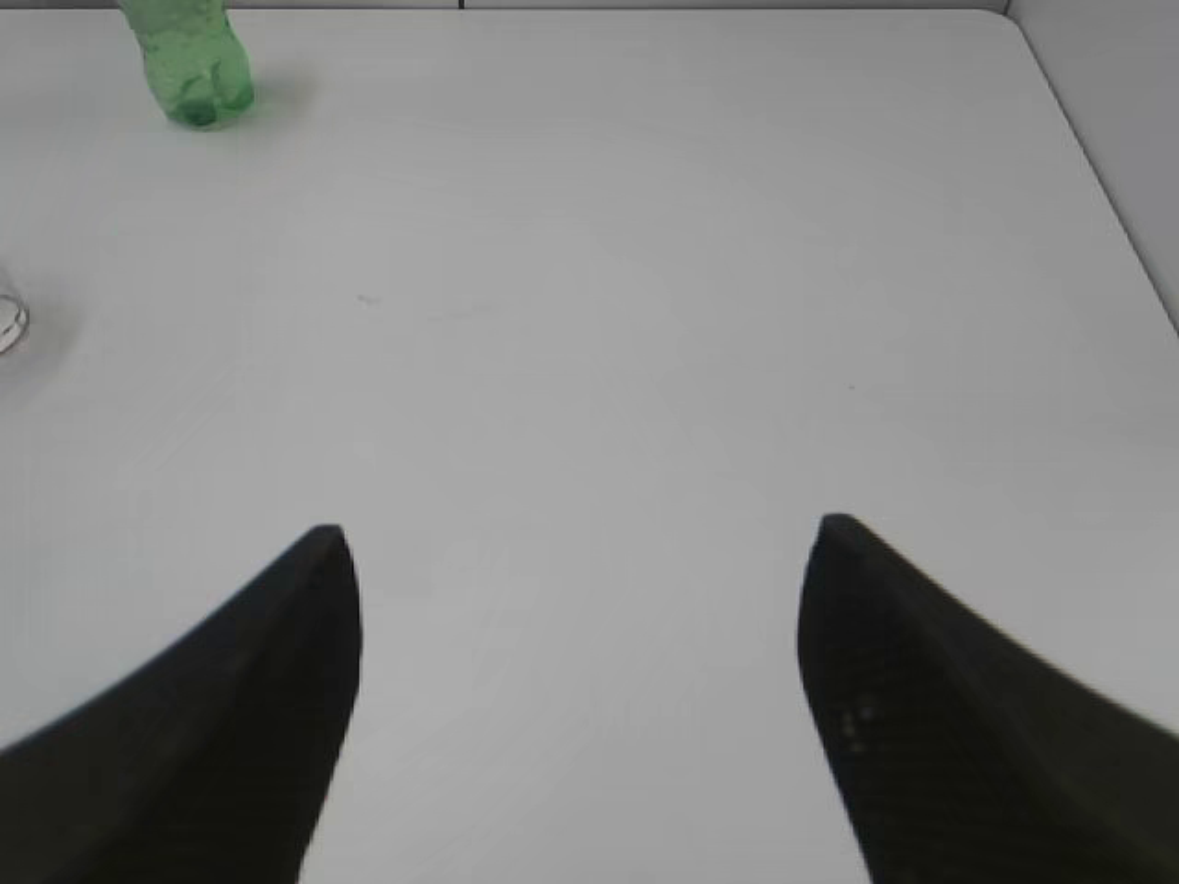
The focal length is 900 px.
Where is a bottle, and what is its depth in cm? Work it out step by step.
Location: (194, 56)
Edges: (145, 70), (237, 38)
Apparent size = √((237 − 145)² + (70 − 38)²) = 97 px
True size ≈ 5.4 cm
Distance from the camera = focal length × true size ÷ apparent size = 900 × 5.4 ÷ 97 = 50.1 cm
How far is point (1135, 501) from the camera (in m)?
0.391
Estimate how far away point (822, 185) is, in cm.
51.7
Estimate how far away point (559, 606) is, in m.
0.363
